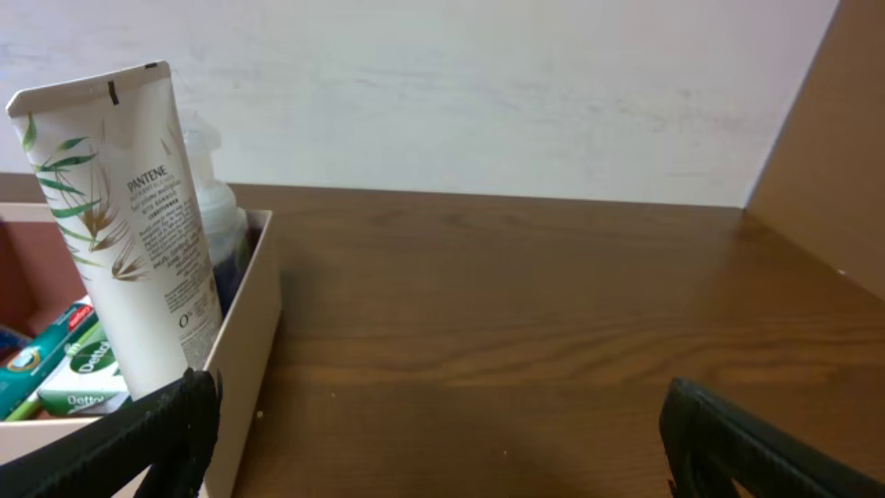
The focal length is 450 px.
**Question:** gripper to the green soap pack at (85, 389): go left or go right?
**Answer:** Left.

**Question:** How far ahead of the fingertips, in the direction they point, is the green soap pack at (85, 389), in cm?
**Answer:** Around 12.9 cm.

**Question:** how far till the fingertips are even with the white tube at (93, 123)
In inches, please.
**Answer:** Around 3.5 in.

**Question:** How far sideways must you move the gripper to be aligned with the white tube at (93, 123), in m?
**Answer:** Left: 0.123 m.

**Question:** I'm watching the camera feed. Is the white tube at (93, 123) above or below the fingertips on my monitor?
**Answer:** Above.

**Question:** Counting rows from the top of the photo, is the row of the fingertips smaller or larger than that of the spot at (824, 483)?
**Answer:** Smaller.

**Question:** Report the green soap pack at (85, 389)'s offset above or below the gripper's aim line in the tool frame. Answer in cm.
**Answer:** Down: 11.3 cm.

